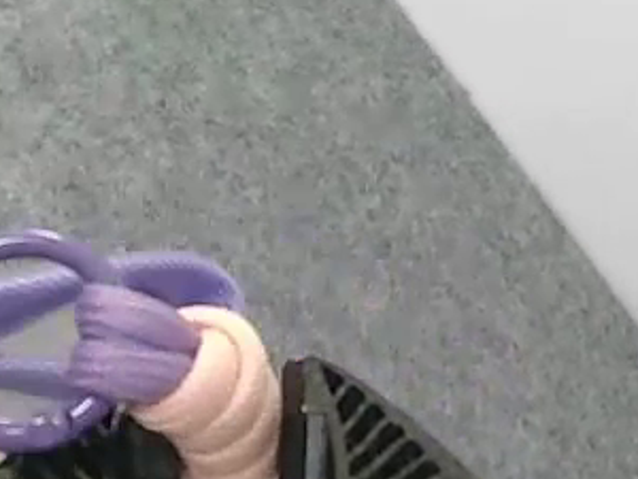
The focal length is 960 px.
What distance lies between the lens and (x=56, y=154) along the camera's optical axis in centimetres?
42.0

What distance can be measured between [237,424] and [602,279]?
42.8cm

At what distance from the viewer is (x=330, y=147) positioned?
481 millimetres

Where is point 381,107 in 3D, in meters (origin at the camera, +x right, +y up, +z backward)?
(0.033, 0.069, -0.506)

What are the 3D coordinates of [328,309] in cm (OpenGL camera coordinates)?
(0.4, -3.2, -44.3)

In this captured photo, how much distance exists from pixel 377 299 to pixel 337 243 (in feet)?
0.11

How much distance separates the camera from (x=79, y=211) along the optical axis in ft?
1.36

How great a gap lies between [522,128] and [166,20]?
20.7cm

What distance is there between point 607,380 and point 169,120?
0.827 ft

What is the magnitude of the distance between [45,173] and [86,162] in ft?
0.06

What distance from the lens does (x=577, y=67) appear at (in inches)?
19.58

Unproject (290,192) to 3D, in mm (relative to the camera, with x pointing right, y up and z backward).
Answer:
(-14, 22, -461)

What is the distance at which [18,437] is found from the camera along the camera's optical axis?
0.362 ft

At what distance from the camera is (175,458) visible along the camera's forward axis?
0.12 metres

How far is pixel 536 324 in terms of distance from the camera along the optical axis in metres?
0.49

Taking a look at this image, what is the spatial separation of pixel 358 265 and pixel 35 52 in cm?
18.0

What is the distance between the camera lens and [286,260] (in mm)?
445

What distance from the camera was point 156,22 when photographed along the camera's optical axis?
1.541 ft
